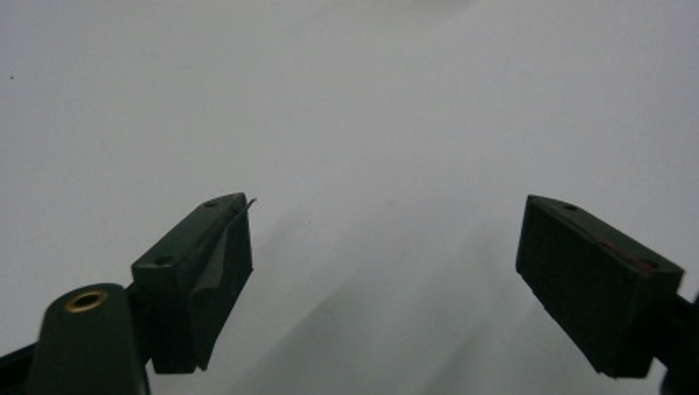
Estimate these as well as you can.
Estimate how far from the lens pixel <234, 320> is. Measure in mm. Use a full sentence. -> Seen from the camera, pixel <234, 320> lies at a depth of 126 mm.
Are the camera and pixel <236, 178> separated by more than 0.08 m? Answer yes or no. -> Yes.
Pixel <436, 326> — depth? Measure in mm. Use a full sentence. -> The range from the camera to pixel <436, 326> is 120 mm.
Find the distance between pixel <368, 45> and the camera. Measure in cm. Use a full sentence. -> From the lens, pixel <368, 45> is about 20.8 cm away.
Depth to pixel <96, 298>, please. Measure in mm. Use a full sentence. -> The camera is separated from pixel <96, 298> by 64 mm.
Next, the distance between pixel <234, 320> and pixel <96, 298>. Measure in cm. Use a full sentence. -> Pixel <234, 320> and pixel <96, 298> sit about 6.7 cm from each other.
